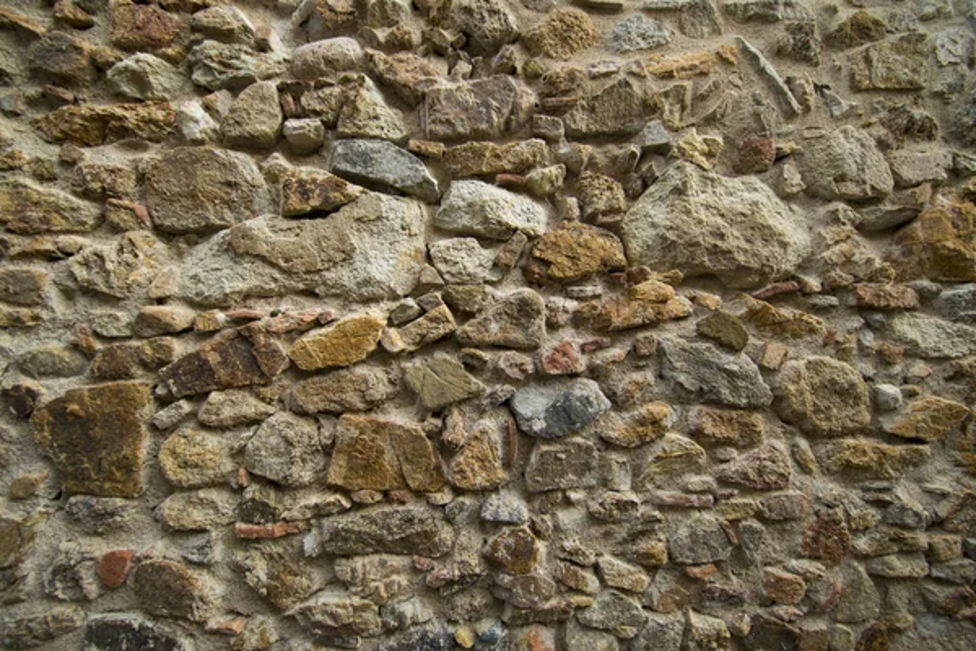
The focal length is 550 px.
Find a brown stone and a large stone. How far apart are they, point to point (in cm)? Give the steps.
Brown stone: at (108, 122), depth ≈ 128.9 cm
Large stone: at (714, 228), depth ≈ 137.3 cm
Offset in the image plane ≈ 147.8 cm
Depth offset = 137.3 − 128.9 = 8.4 cm
Distance = √(offset in the image plane² + depth offset²) = √(147.8² + 8.4²) = 148.0 cm
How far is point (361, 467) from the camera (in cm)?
120.9
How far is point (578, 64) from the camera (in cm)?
147.8
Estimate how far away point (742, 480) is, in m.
1.291
